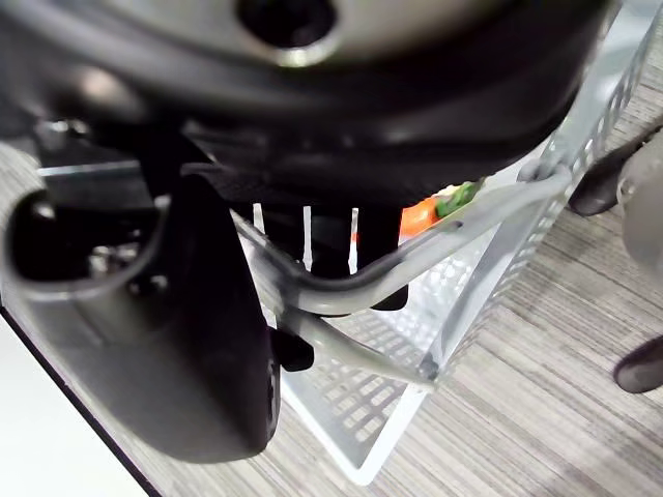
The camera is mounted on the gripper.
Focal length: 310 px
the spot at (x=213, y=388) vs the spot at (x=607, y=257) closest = the spot at (x=213, y=388)
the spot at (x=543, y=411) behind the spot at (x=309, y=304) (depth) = 0.550 m
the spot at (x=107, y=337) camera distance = 0.040 m
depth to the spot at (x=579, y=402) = 0.598 m
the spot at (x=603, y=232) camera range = 0.518 m
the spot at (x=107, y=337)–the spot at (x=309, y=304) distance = 0.053 m
